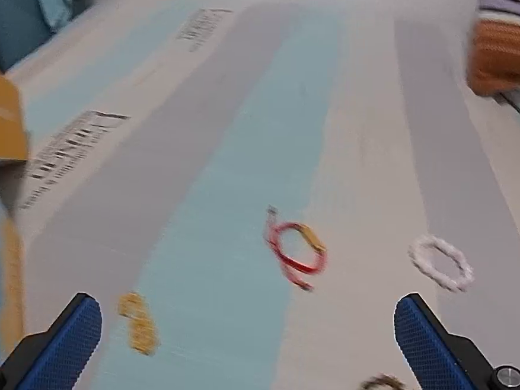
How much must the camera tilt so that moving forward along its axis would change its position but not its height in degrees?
About 41 degrees
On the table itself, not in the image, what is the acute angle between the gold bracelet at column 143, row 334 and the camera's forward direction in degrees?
About 30 degrees
